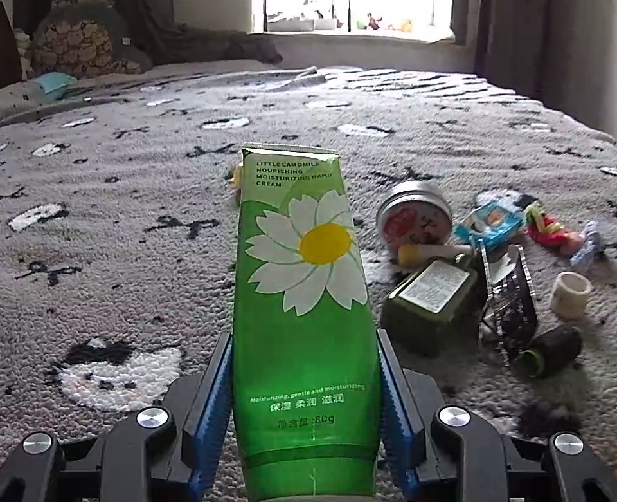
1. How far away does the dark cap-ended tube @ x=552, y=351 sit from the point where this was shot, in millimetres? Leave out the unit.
214
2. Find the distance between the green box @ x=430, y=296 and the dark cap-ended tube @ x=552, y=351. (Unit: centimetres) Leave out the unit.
9.3
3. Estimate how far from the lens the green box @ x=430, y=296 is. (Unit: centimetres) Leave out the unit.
26.1
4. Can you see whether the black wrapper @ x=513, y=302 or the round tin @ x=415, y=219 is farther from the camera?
round tin
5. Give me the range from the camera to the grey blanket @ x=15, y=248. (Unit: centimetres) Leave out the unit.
36.5
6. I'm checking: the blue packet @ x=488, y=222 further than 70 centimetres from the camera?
no
